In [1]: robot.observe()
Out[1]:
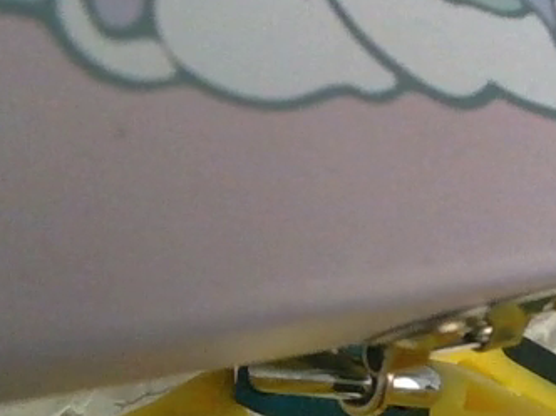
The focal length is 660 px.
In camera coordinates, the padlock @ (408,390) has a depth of 7.9 cm.
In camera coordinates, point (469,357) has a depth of 11.7 cm.
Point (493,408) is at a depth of 7.7 cm.
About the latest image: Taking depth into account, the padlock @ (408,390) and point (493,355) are 4.7 cm apart.
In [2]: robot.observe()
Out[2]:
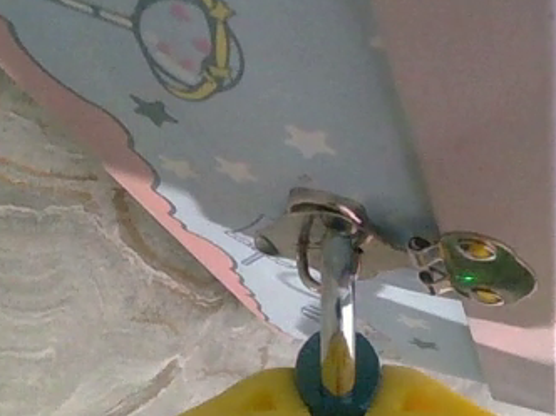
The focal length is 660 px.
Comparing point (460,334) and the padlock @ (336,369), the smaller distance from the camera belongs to the padlock @ (336,369).
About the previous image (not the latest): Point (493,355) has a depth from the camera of 11.9 cm.
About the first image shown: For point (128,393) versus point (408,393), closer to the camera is point (408,393).
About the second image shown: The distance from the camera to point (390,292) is 11.8 cm.
